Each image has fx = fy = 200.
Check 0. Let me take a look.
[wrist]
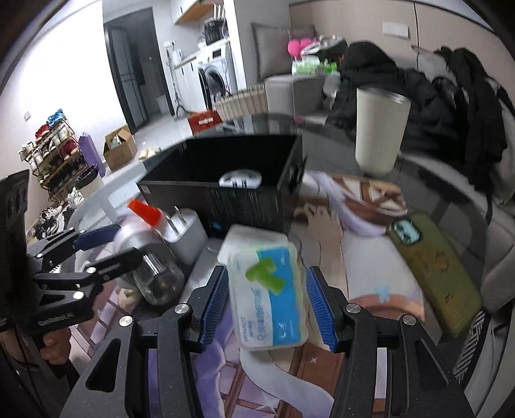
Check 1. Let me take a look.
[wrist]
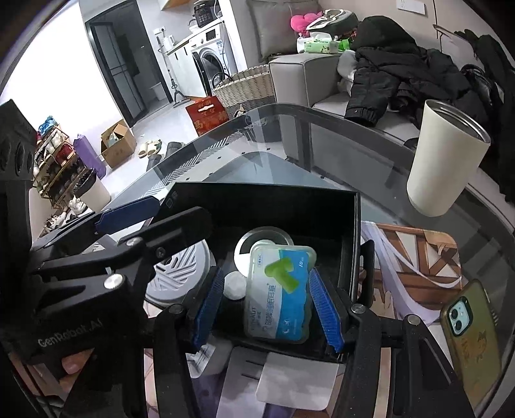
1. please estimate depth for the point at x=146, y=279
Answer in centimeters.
6.7 cm
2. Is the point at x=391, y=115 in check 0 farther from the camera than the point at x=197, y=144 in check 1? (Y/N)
N
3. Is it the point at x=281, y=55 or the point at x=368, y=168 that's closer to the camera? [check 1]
the point at x=368, y=168
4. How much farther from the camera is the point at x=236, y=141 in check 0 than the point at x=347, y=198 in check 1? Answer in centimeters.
11.1 cm
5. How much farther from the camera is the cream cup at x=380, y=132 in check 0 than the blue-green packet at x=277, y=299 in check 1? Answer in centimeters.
11.3 cm
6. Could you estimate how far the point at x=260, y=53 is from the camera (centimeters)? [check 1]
94.4 cm
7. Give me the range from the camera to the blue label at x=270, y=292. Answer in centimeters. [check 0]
13.2 cm
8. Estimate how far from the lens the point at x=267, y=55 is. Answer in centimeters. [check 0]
100.9 cm
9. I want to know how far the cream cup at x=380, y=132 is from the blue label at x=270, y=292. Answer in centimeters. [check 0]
24.9 cm
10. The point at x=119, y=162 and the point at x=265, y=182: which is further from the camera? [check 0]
the point at x=119, y=162
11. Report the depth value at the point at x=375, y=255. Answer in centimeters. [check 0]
17.8 cm
